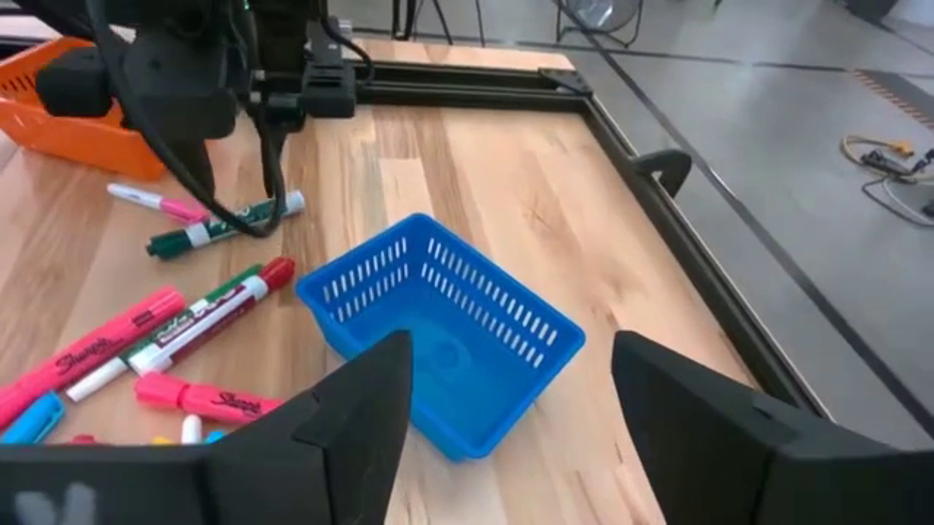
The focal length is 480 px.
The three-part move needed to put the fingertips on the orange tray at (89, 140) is 12.4 inches left, 0.7 inches up and 11.5 inches forward.
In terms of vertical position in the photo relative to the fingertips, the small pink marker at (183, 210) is further up.
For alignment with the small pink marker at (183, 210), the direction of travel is left.
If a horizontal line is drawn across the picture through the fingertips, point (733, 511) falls below it.
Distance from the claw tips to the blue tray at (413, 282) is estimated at 10.6 inches.
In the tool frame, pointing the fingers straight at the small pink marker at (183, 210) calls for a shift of 9.5 inches left and 1.4 inches down.
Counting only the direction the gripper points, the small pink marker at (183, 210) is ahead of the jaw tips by 10.8 inches.
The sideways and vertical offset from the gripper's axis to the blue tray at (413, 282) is 2.1 inches left and 3.4 inches down.
